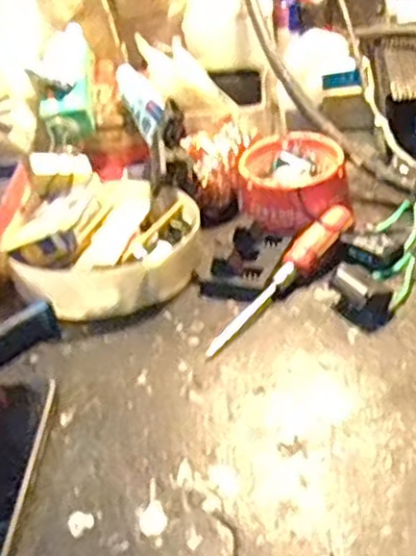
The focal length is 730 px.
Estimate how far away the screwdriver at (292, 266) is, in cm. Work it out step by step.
Opposite edges: (342, 204), (211, 357)
Real size across the line of sight ≈ 13.5 cm
Apparent size = √((342 − 211)² + (357 − 204)²) = 201 px
Depth = focal length × real size / apparent size = 730 × 13.5 / 201 = 49.0 cm
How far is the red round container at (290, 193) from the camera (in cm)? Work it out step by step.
Opposite edges: (237, 183), (348, 183)
Real size across the line of sight ≈ 8.5 cm
Apparent size = 348 − 237 = 111 px
Depth = focal length × real size / apparent size = 730 × 8.5 / 111 = 55.9 cm
